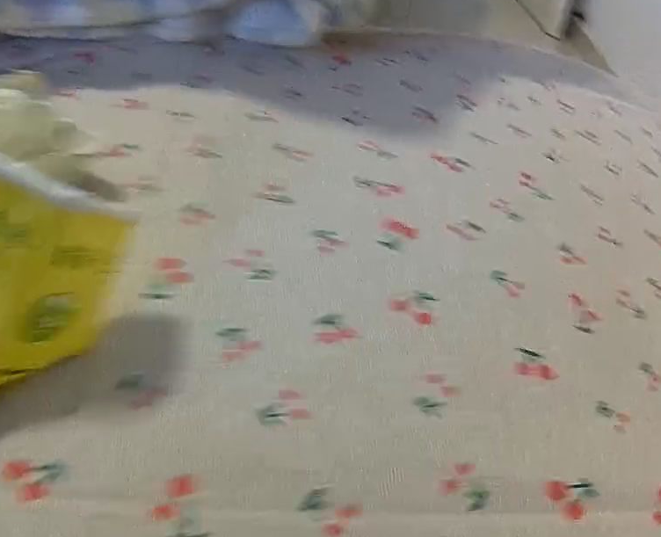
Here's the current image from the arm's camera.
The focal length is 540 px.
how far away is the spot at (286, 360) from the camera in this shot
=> 15.6 centimeters
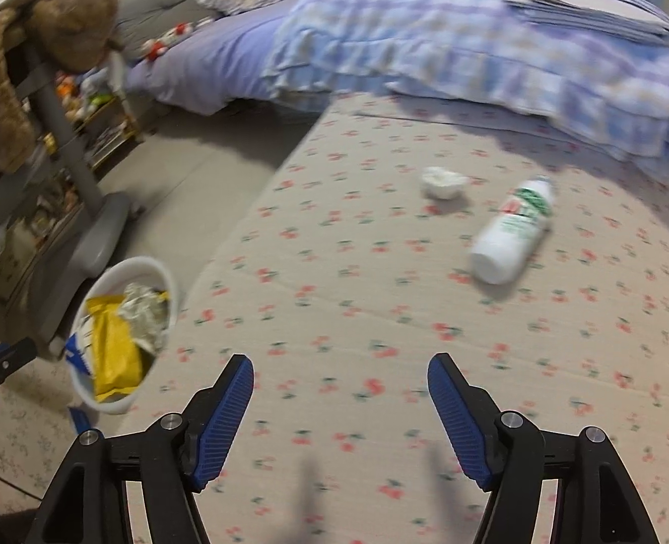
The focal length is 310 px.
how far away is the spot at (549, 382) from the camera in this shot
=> 16.3 centimeters
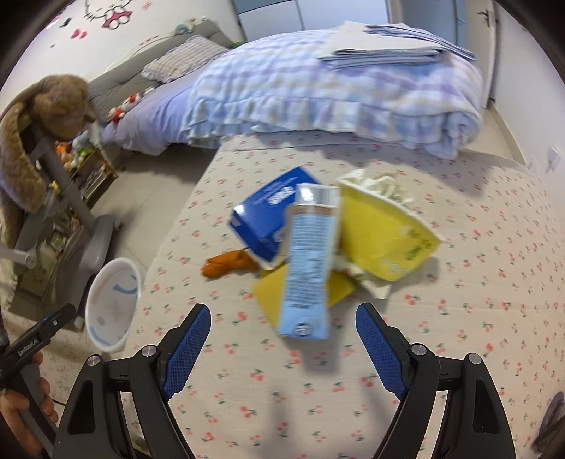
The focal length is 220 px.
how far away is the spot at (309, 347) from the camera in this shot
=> 20.7 centimeters
